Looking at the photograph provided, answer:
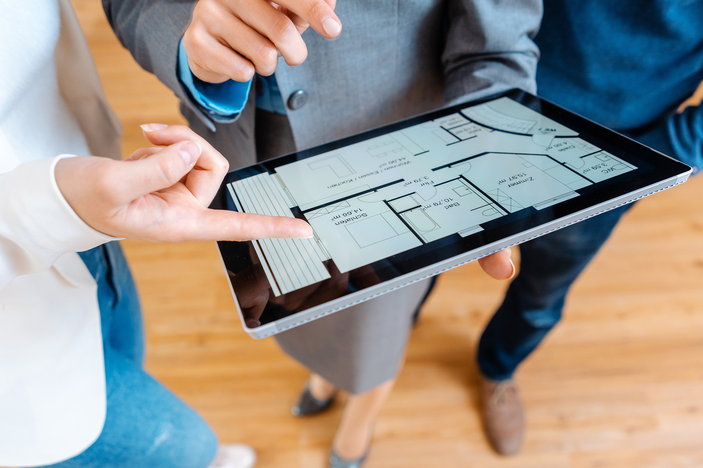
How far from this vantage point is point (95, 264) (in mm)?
543

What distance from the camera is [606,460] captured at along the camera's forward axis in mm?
1022

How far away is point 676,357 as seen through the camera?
119 cm

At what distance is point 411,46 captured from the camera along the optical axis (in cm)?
60

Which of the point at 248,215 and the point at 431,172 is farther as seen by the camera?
the point at 431,172

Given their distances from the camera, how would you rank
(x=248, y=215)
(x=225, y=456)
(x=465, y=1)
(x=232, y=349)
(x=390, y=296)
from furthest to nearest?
1. (x=232, y=349)
2. (x=225, y=456)
3. (x=390, y=296)
4. (x=465, y=1)
5. (x=248, y=215)

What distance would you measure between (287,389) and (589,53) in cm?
105

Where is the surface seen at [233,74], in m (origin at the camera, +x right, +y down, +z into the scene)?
(-0.12, -0.17, 0.44)

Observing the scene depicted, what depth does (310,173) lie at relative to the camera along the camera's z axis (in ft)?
1.56

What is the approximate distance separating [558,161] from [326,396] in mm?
879

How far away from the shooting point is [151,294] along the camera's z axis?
1.38 meters

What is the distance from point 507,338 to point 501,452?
0.29 m

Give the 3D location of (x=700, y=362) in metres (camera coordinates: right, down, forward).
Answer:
(0.99, 0.37, 1.18)

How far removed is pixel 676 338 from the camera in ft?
4.04

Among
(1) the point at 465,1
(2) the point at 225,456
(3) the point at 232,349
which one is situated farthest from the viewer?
(3) the point at 232,349

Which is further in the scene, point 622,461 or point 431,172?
point 622,461

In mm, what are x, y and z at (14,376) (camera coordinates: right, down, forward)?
(-349, 148, 429)

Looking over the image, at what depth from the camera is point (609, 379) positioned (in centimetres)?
115

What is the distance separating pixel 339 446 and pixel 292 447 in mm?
140

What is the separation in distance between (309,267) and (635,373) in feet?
3.95

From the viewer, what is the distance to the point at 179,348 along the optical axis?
1.25 meters

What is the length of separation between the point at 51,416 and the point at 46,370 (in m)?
0.05

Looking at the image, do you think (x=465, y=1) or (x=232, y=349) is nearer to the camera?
(x=465, y=1)
